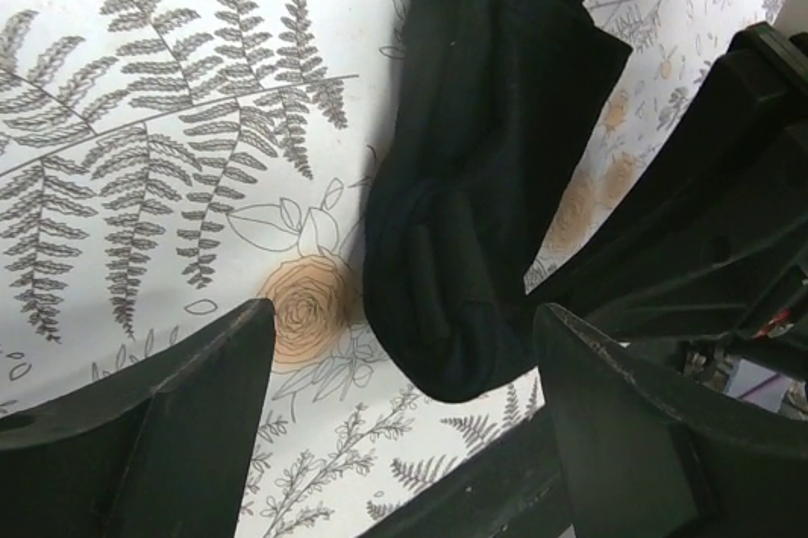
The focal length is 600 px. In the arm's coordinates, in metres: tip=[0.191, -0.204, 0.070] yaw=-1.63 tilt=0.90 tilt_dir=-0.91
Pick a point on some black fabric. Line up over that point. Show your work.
Black fabric: at (513, 71)
Going straight down, the gripper lands at: (288, 260)
Gap right in the image: about 0.075 m
Gap up in the image: about 0.055 m
Image right, in the arm's axes = (cos(yaw), sin(yaw)) = (cos(-1.63), sin(-1.63)) = (-0.059, -0.998)
Image up, in the arm's axes = (-sin(yaw), cos(yaw)) = (0.998, -0.059)
Move = gap right * image right + gap up * image up = 0.075 * (-0.059, -0.998) + 0.055 * (0.998, -0.059) = (0.050, -0.078) m
New position = tip + move = (0.191, -0.204) + (0.050, -0.078) = (0.241, -0.282) m
Distance to move = sqrt(0.050^2 + (-0.078)^2) = 0.093 m
Lined up already (within 0.02 m)? 0.093 >= 0.02, so no
